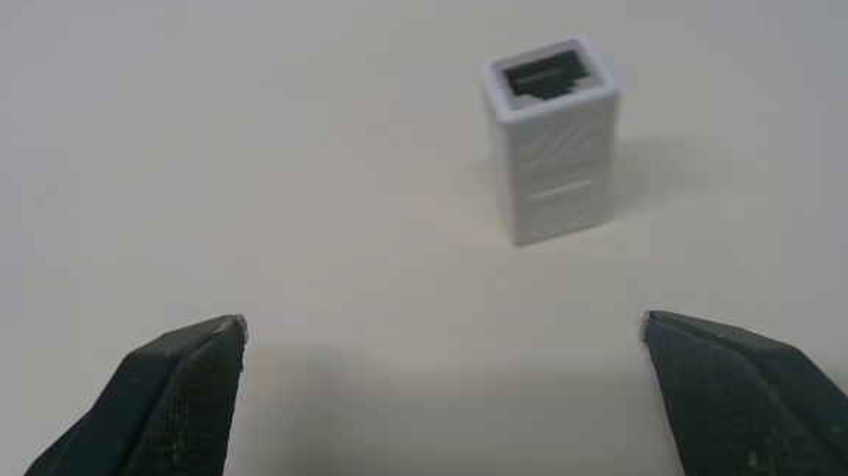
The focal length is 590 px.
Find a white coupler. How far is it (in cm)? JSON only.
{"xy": [549, 139], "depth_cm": 9.5}
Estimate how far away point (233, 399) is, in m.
0.092
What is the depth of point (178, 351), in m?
0.075
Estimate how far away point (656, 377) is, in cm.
9.7
